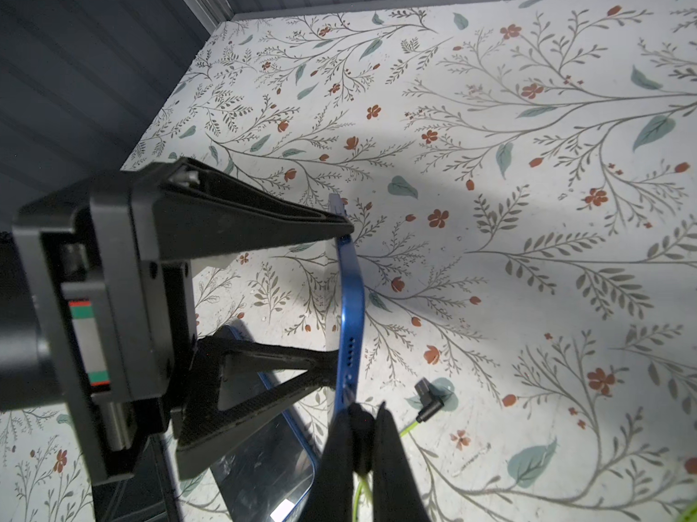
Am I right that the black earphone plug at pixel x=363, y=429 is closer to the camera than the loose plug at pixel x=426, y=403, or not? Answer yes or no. Yes.
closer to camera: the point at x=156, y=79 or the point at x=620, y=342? the point at x=620, y=342
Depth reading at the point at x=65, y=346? Roughly 9.3 centimeters.
